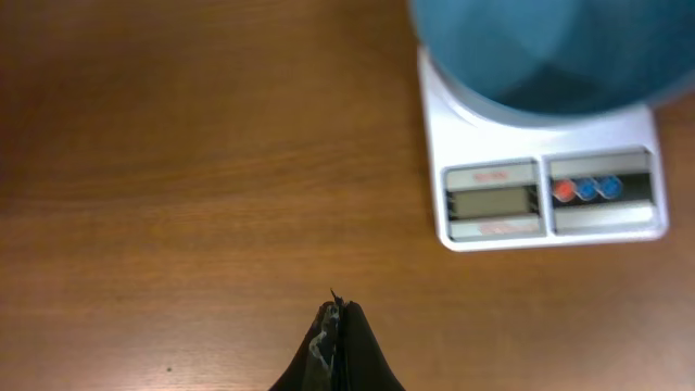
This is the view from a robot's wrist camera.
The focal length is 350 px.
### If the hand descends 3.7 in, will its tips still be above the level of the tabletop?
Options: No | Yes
Yes

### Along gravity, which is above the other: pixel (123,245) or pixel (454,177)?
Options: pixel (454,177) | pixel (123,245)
pixel (454,177)

